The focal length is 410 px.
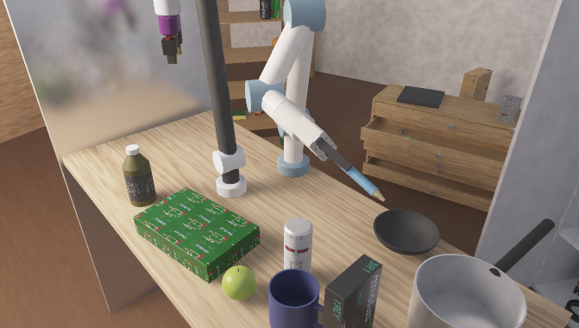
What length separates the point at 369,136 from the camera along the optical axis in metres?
2.216

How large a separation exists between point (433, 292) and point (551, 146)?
2.711ft

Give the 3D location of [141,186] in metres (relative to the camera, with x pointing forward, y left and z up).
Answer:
(0.982, 0.359, -0.053)

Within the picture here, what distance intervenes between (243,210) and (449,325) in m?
0.540

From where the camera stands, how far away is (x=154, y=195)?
1024 mm

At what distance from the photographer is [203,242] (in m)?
0.832

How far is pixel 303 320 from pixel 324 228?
30.1 cm

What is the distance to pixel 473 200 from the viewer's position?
7.057ft

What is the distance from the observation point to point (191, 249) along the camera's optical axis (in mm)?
812

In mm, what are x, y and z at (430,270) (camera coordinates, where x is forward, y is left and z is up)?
(748, -255, -194)

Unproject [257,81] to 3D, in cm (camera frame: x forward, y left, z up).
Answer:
(87.2, 6.9, 17.5)

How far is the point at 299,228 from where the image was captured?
0.741 meters

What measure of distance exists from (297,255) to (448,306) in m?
0.292

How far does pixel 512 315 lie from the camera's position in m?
0.687

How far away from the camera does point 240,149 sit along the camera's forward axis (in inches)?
40.00

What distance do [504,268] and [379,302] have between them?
0.225 meters

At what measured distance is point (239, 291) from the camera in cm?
73.4

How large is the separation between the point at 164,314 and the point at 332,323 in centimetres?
119.6
